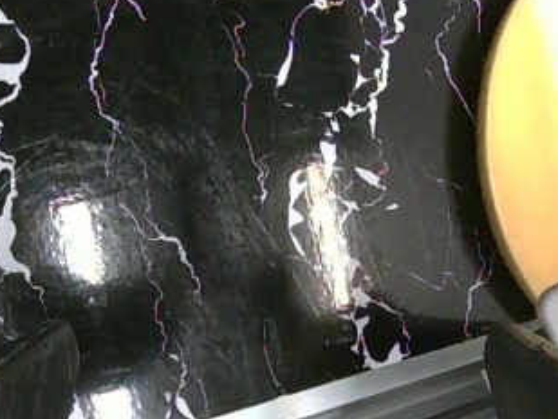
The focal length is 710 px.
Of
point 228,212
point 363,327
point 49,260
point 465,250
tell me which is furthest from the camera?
point 465,250

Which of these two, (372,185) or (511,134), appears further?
(511,134)

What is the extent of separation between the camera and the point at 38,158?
0.233 m

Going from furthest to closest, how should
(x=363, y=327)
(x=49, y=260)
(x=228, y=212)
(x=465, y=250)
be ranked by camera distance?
(x=465, y=250), (x=363, y=327), (x=228, y=212), (x=49, y=260)

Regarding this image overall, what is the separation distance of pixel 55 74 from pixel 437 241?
0.167 m

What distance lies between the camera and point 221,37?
0.262 metres

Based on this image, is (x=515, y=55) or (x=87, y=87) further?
(x=515, y=55)

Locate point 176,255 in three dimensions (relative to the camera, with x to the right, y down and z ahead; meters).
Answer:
(-0.037, 0.017, 0.251)

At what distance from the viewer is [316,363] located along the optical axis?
0.274 metres

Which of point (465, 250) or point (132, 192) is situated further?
point (465, 250)

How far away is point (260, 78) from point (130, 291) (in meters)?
0.093

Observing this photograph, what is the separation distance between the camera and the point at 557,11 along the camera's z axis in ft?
1.066

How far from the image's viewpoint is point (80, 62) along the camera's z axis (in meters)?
0.240

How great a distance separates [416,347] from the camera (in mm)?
294

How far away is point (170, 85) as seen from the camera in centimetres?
25.3

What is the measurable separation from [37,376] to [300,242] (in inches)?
6.17

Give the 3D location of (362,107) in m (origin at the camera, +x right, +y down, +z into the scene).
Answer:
(0.034, -0.041, 0.287)

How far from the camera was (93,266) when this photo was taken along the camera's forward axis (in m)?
0.238

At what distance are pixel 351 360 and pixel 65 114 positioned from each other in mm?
142

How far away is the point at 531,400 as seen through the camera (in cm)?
12.1

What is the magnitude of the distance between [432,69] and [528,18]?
53 mm

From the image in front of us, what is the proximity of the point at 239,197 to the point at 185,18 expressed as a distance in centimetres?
6.7

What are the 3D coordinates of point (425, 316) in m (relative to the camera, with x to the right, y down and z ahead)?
(0.062, 0.046, 0.297)
